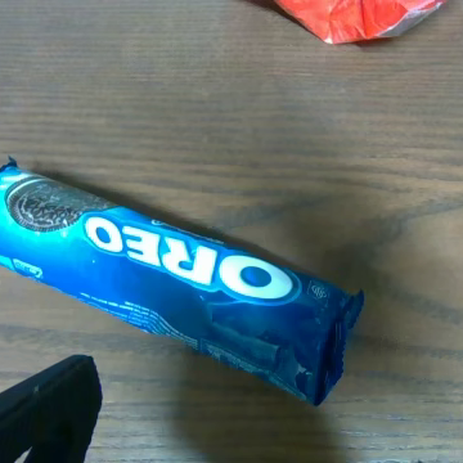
Camera frame vertical offset sign from the tool axis for the red packet at (391,21) = up
the Oreo packet at (265,317) lateral displacement relative to the gripper = left: 0.3 inches
left/right shift for the red packet at (391,21) = right: 2.2 inches
forward gap from the jaw tips along the gripper's pointing direction to the Oreo packet at (265,317) = 2.2 inches
the red packet at (391,21) ahead of fingertips along the tool axis = 7.0 inches
